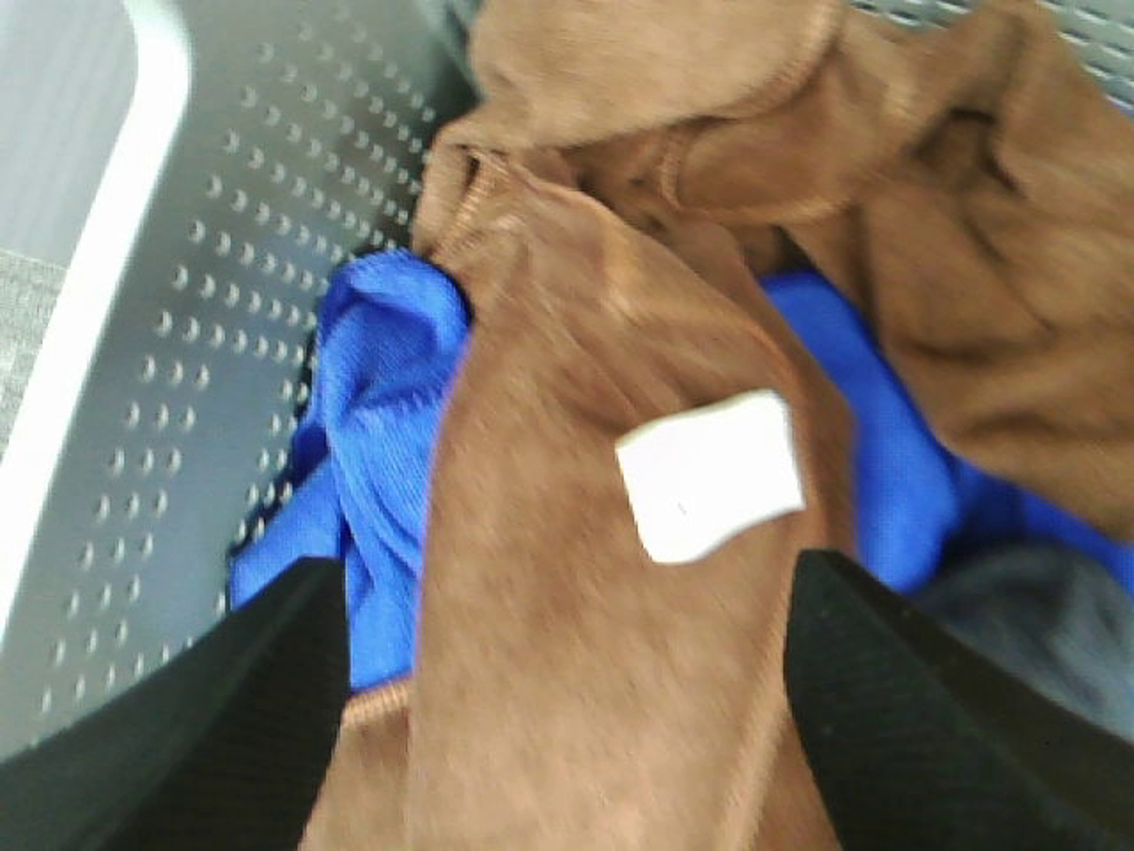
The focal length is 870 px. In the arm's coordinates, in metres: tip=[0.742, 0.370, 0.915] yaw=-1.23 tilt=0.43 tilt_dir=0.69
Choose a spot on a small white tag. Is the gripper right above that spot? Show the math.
Small white tag: at (711, 470)
Where the gripper would land: (604, 548)
Offset right in the picture ~ 0.022 m
Offset up in the picture ~ 0.018 m
Picture right, in the arm's axes = (cos(yaw), sin(yaw)) = (cos(-1.23), sin(-1.23)) = (0.334, -0.942)
Picture up, in the arm's axes = (-sin(yaw), cos(yaw)) = (0.942, 0.334)
Move = offset right * picture right + offset up * picture up = 0.022 * (0.334, -0.942) + 0.018 * (0.942, 0.334) = (0.024, -0.015) m
Target = tip + move = (0.742, 0.370) + (0.024, -0.015) = (0.766, 0.355) m
Distance to move = sqrt(0.024**2 + (-0.015)**2) = 0.028 m
Lined up (within 0.02 m)? 0.028 >= 0.02, so no
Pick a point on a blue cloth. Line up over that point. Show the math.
Blue cloth: at (396, 318)
Where the gripper would land: (604, 548)
Offset right in the picture ~ -0.065 m
Offset up in the picture ~ 0.055 m
Picture right, in the arm's axes = (cos(yaw), sin(yaw)) = (cos(-1.23), sin(-1.23)) = (0.334, -0.942)
Picture up, in the arm's axes = (-sin(yaw), cos(yaw)) = (0.942, 0.334)
Move = offset right * picture right + offset up * picture up = -0.065 * (0.334, -0.942) + 0.055 * (0.942, 0.334) = (0.030, 0.080) m
Target = tip + move = (0.742, 0.370) + (0.030, 0.080) = (0.772, 0.450) m
Distance to move = sqrt(0.030**2 + 0.080**2) = 0.085 m
Lined up before the move (within 0.02 m)? 0.085 >= 0.02, so no
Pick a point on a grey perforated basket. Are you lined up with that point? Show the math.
Grey perforated basket: at (286, 116)
Where the gripper would land: (604, 548)
Offset right in the picture ~ -0.075 m
Offset up in the picture ~ 0.096 m
Picture right, in the arm's axes = (cos(yaw), sin(yaw)) = (cos(-1.23), sin(-1.23)) = (0.334, -0.942)
Picture up, in the arm's axes = (-sin(yaw), cos(yaw)) = (0.942, 0.334)
Move = offset right * picture right + offset up * picture up = -0.075 * (0.334, -0.942) + 0.096 * (0.942, 0.334) = (0.065, 0.103) m
Target = tip + move = (0.742, 0.370) + (0.065, 0.103) = (0.807, 0.473) m
Distance to move = sqrt(0.065**2 + 0.103**2) = 0.122 m
Lined up (within 0.02 m)? 0.122 >= 0.02, so no
